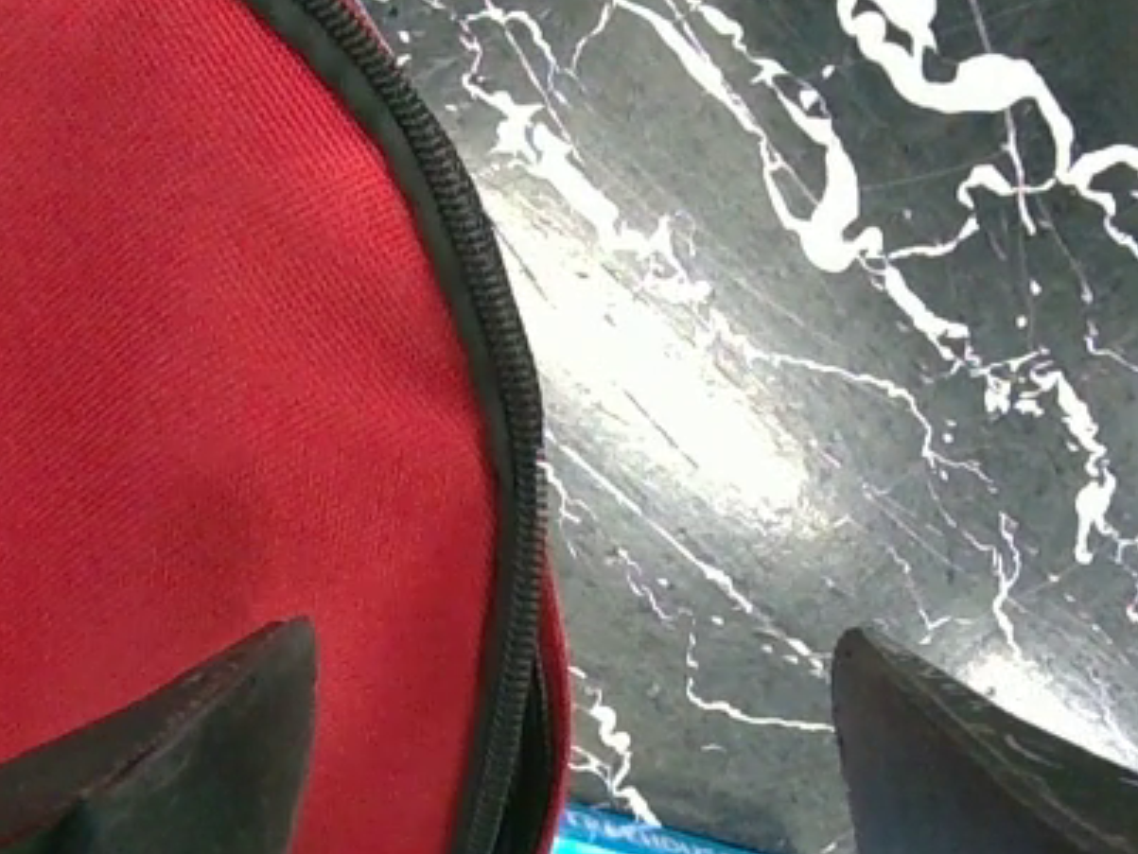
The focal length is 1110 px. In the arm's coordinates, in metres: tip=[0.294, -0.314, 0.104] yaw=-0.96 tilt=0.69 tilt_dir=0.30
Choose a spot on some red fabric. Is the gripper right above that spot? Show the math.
Red fabric: at (75, 375)
Where the gripper would land: (555, 627)
Gap right in the image ≈ -0.066 m
Gap up in the image ≈ 0.034 m
Image right, in the arm's axes = (cos(yaw), sin(yaw)) = (cos(-0.96), sin(-0.96)) = (0.574, -0.819)
Image up, in the arm's axes = (-sin(yaw), cos(yaw)) = (0.819, 0.574)
Move = gap right * image right + gap up * image up = -0.066 * (0.574, -0.819) + 0.034 * (0.819, 0.574) = (-0.010, 0.074) m
Target = tip + move = (0.294, -0.314) + (-0.010, 0.074) = (0.284, -0.240) m
Distance to move = sqrt((-0.010)^2 + 0.074^2) = 0.075 m
Lined up (within 0.02 m)? 0.075 >= 0.02, so no
